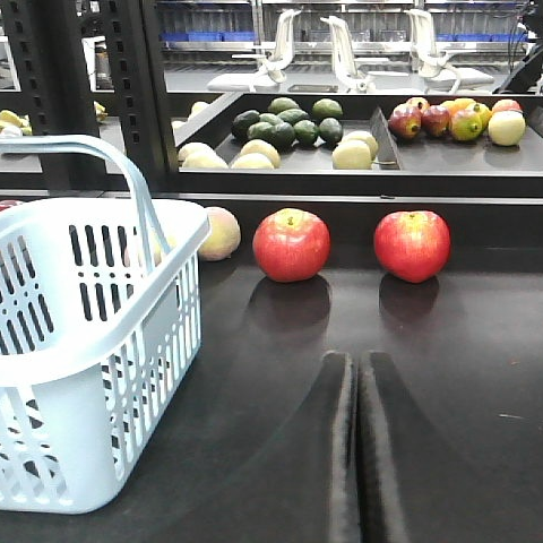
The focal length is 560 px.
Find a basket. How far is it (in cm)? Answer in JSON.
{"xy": [85, 361], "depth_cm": 33.3}
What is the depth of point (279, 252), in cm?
68.6
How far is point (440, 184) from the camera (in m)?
0.91
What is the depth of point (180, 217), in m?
0.55
